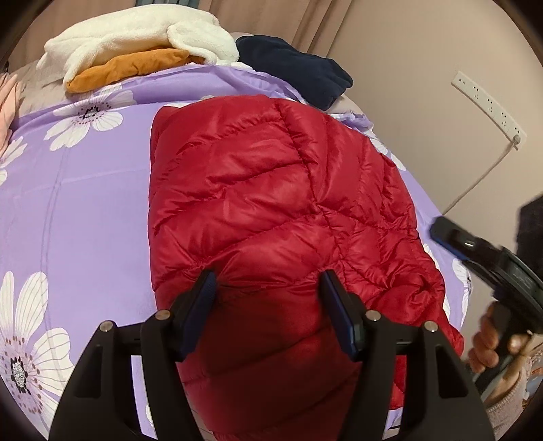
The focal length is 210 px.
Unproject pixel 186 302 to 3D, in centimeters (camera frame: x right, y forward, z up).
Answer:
(-3.8, 8.2, -3.5)

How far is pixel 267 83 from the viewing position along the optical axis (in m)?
0.381

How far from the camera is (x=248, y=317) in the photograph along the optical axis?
0.102 metres

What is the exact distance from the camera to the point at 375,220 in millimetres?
143

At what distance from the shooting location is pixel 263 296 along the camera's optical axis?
0.105 metres

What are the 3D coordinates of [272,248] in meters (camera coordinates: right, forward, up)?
(0.000, 0.111, -0.013)

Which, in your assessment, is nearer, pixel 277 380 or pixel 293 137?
pixel 277 380

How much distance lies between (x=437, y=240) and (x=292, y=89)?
1.509ft

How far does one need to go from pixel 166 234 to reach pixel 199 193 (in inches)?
1.23

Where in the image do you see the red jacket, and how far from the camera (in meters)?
(272, 190), 0.120 meters

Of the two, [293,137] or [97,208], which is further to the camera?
[97,208]

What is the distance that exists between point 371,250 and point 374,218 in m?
0.025

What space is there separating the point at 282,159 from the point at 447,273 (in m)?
0.389

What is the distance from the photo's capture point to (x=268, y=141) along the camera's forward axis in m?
0.130

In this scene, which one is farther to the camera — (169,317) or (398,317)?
(398,317)

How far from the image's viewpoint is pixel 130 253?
160 millimetres

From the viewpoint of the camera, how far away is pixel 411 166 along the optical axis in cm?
86.4

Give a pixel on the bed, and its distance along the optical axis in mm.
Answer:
(95,204), 172 mm

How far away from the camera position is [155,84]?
0.282 metres
